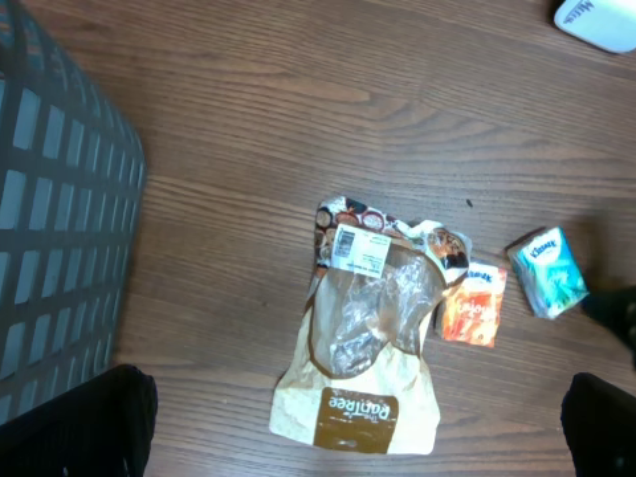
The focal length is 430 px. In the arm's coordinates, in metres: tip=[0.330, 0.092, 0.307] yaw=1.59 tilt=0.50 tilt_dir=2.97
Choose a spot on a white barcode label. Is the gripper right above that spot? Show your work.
White barcode label: pixel (361, 245)
Spot straight below the gripper: (320, 288)
Error right in the image ≈ 0.035 m
Error up in the image ≈ 0.038 m
Image right, in the arm's axes = (cos(yaw), sin(yaw)) = (cos(1.59), sin(1.59)) = (-0.019, 1.000)
Image up, in the arm's axes = (-sin(yaw), cos(yaw)) = (-1.000, -0.019)
Move = error right · image right + error up · image up = 0.035 · (-0.019, 1.000) + 0.038 · (-1.000, -0.019) = (-0.039, 0.034) m
Target = tip + move = (0.330, 0.092) + (-0.039, 0.034) = (0.291, 0.126) m
Distance to move = √((-0.039)² + 0.034²) = 0.052 m
Lined up (within 0.02 m)? 0.052 ≥ 0.02, so no
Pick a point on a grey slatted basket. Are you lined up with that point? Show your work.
Grey slatted basket: pixel (37, 158)
Spot straight below the gripper: (320, 288)
Error right in the image ≈ -0.142 m
Error up in the image ≈ 0.075 m
Image right, in the arm's axes = (cos(yaw), sin(yaw)) = (cos(1.59), sin(1.59)) = (-0.019, 1.000)
Image up, in the arm's axes = (-sin(yaw), cos(yaw)) = (-1.000, -0.019)
Move = error right · image right + error up · image up = -0.142 · (-0.019, 1.000) + 0.075 · (-1.000, -0.019) = (-0.072, -0.143) m
Target = tip + move = (0.330, 0.092) + (-0.072, -0.143) = (0.258, -0.051) m
Distance to move = √((-0.072)² + (-0.143)²) = 0.160 m
Lined up (within 0.02 m)? 0.160 ≥ 0.02, so no
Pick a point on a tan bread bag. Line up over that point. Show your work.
Tan bread bag: pixel (355, 402)
Spot straight below the gripper: (320, 288)
Error right in the image ≈ 0.032 m
Error up in the image ≈ -0.098 m
Image right, in the arm's axes = (cos(yaw), sin(yaw)) = (cos(1.59), sin(1.59)) = (-0.019, 1.000)
Image up, in the arm's axes = (-sin(yaw), cos(yaw)) = (-1.000, -0.019)
Move = error right · image right + error up · image up = 0.032 · (-0.019, 1.000) + (-0.098) · (-1.000, -0.019) = (0.097, 0.034) m
Target = tip + move = (0.330, 0.092) + (0.097, 0.034) = (0.427, 0.126) m
Distance to move = √(0.097² + 0.034²) = 0.103 m
Already lined up (within 0.02 m)? 0.103 ≥ 0.02, so no
